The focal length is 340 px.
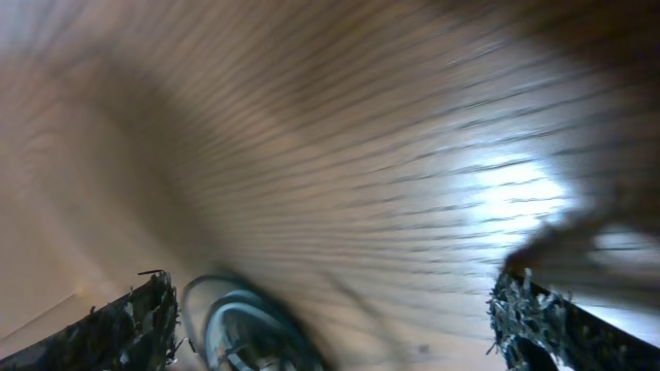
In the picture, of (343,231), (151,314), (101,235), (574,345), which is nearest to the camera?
(574,345)

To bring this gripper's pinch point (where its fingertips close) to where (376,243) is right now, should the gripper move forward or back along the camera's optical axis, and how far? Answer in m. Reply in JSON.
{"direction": "forward", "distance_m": 0.028}

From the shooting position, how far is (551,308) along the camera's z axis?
0.07m

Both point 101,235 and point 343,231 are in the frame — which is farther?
point 101,235

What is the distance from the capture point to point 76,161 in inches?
12.13

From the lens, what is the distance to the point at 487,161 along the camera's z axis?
0.08m

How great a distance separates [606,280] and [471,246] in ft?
0.10

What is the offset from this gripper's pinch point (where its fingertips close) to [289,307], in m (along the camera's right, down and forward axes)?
(-0.021, 0.036, 0.096)

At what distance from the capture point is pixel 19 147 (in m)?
0.44

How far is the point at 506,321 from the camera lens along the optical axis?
8.5 cm

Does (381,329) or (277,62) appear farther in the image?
(381,329)

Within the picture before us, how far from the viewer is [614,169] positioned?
0.07 metres

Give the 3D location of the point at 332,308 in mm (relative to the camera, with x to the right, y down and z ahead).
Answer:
(3, 61, 163)

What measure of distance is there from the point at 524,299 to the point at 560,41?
0.06 meters

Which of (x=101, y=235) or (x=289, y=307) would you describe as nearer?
(x=289, y=307)

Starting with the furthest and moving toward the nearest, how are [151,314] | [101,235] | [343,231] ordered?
[101,235] → [343,231] → [151,314]

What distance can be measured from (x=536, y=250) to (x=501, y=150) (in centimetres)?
3.0

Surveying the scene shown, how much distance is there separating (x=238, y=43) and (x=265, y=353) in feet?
0.59

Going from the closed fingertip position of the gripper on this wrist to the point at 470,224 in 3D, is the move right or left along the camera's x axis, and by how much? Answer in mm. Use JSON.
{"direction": "right", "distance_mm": 41}

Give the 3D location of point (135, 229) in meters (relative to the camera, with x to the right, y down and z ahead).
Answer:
(-0.172, 0.041, 0.299)

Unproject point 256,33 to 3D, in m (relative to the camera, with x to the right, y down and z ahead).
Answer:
(-0.023, -0.049, 0.109)

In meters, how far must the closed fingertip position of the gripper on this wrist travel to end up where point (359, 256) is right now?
0.04

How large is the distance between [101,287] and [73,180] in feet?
1.14

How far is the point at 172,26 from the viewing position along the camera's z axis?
0.433 ft

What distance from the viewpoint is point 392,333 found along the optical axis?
0.471 ft

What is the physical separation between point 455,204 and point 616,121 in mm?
41

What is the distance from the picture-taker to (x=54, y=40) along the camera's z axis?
0.679 ft
